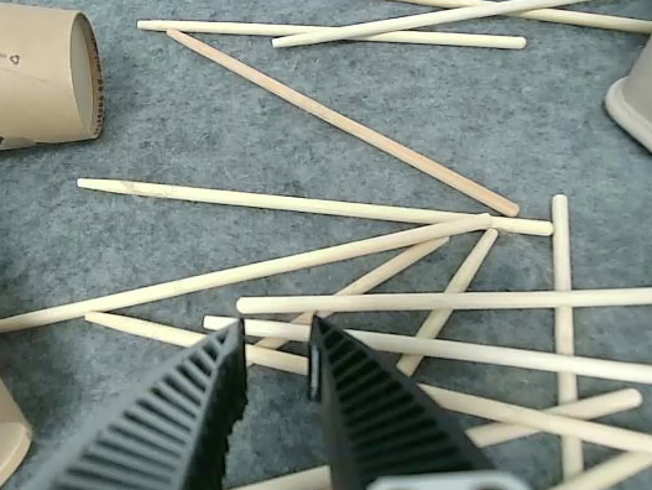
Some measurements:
1. Compute the depth of the spot at pixel x=191, y=177 in camera coordinates.
It's about 22.4 centimetres away.
2. Okay, the spot at pixel x=582, y=475 versus the spot at pixel x=14, y=78: which one's closer to the camera?
The spot at pixel x=582, y=475 sits closer.
3. More than 30 centimetres between the camera and the spot at pixel x=267, y=272? Yes or no?
no
4. Is the spot at pixel x=178, y=30 at less than 60 centimetres from the camera? Yes or no?
yes
5. How far is the spot at pixel x=582, y=475 from the spot at pixel x=267, y=272?
The distance is about 11.4 centimetres.
